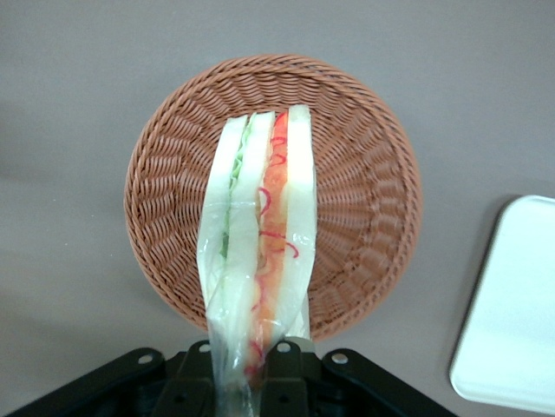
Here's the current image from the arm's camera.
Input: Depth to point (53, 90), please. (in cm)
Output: 35.9
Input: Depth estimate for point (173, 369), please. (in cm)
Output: 11.2
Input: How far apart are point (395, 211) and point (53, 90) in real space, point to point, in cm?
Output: 38.4
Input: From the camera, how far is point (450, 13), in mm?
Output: 351
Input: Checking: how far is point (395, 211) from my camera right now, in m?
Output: 0.345
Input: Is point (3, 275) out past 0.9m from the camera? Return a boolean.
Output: false
